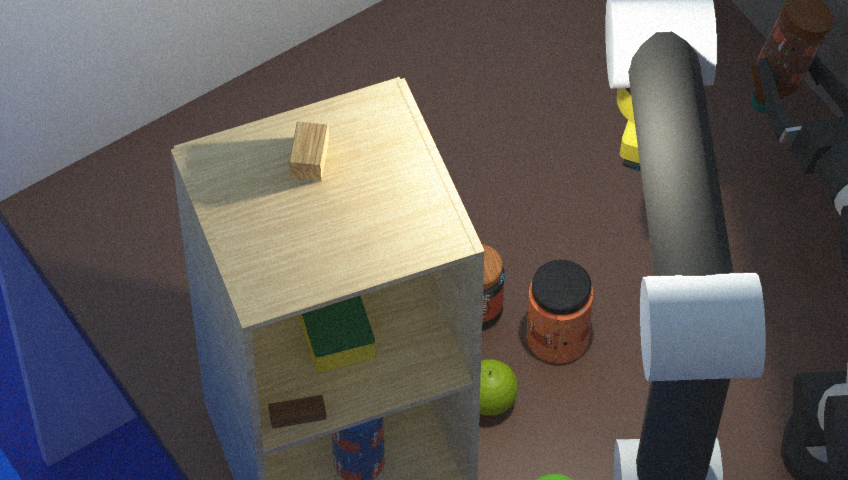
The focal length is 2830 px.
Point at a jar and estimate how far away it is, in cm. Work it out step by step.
Position in the image: (559, 311)
Opposite edges: (528, 309), (591, 313)
Size in pixels = √((591 − 528)² + (313 − 309)²) = 63 px
Actual size ≈ 7.4 cm
Depth = focal length × actual size / size in pixels = 2830 × 7.4 / 63 = 332.4 cm
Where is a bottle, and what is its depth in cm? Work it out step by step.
Position in the image: (792, 46)
Opposite edges: (765, 43), (809, 66)
Size in pixels = √((809 − 765)² + (66 − 43)²) = 50 px
Actual size ≈ 5.9 cm
Depth = focal length × actual size / size in pixels = 2830 × 5.9 / 50 = 333.9 cm
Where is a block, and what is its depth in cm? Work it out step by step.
Position in the image: (297, 411)
Opposite edges: (270, 416), (324, 407)
Size in pixels = √((324 − 270)² + (416 − 407)²) = 55 px
Actual size ≈ 5.8 cm
Depth = focal length × actual size / size in pixels = 2830 × 5.8 / 55 = 298.4 cm
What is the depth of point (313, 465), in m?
3.300
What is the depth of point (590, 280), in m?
3.303
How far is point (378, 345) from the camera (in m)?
3.086
